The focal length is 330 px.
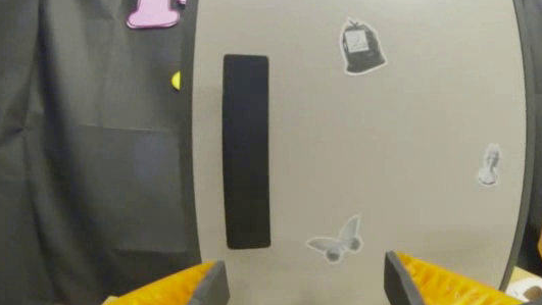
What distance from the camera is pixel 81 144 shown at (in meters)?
0.897

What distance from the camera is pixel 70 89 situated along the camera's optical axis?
2.954ft

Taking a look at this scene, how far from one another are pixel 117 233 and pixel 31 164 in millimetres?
370

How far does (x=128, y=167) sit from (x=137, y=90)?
0.273 meters

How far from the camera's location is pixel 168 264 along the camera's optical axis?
92.6 cm

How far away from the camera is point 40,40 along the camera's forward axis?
87.6 cm

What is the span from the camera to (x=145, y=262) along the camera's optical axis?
92.3cm

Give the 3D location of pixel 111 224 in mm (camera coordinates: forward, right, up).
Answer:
(911, -488, -275)

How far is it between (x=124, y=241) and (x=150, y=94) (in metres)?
0.529

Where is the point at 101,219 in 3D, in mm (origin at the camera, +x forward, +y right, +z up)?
(906, -521, -261)

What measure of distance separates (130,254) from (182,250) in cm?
17.5

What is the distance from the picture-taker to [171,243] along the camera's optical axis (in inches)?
36.49

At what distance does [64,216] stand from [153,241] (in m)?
0.307

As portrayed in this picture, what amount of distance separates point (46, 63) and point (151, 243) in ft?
2.432

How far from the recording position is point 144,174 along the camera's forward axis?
0.924m

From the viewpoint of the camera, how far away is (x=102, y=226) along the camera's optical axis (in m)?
0.907

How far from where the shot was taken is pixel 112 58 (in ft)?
3.076

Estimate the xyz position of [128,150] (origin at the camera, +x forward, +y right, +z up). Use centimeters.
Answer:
(91.8, -42.7, -0.9)
